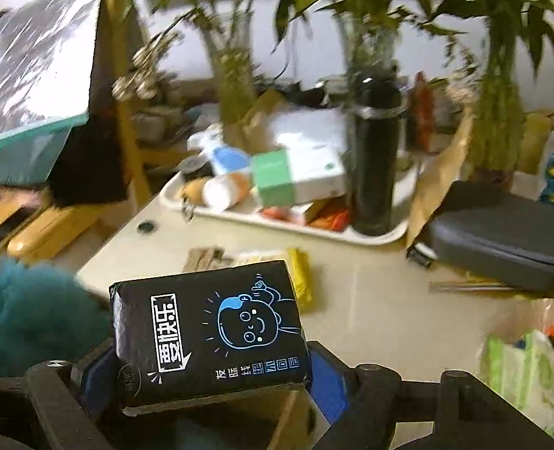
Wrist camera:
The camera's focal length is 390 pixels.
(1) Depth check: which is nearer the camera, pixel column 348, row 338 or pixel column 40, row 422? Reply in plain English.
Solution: Pixel column 40, row 422.
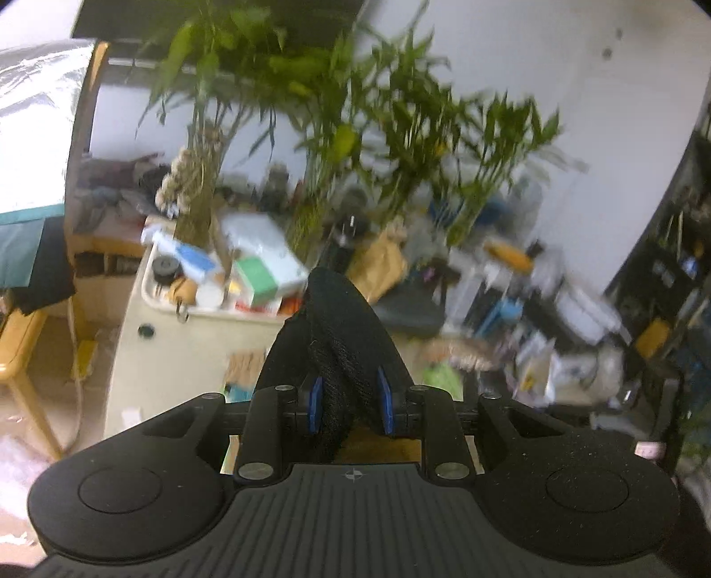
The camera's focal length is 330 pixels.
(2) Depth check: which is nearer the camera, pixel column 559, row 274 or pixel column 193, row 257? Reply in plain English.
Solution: Pixel column 193, row 257.
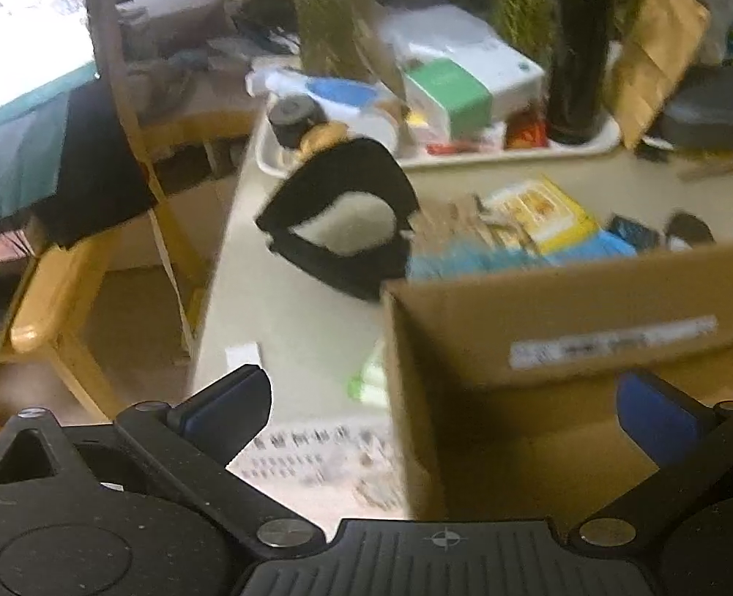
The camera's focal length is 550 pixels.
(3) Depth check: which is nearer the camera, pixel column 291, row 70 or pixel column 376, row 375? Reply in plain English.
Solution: Pixel column 376, row 375.
